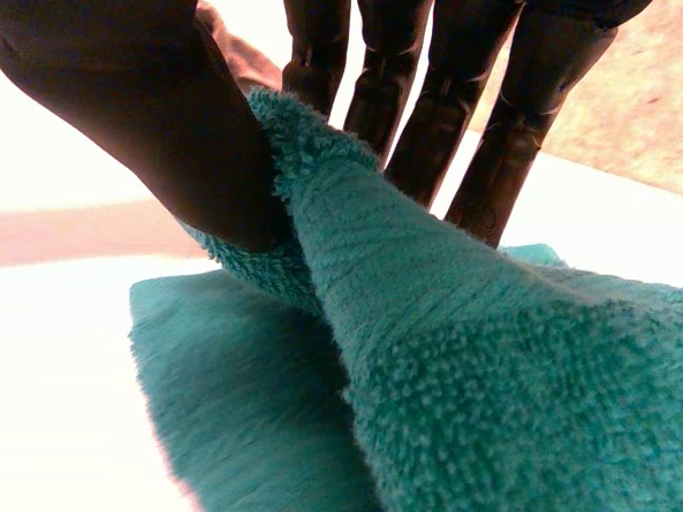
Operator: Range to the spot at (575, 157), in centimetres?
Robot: 66.4 centimetres
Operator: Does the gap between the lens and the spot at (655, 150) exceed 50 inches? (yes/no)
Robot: no
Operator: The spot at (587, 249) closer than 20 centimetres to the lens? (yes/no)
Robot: no
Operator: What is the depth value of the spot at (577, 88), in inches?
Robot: 25.6 inches
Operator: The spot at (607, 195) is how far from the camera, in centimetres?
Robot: 48.7 centimetres
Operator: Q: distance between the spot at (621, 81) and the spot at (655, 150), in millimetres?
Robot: 103 millimetres
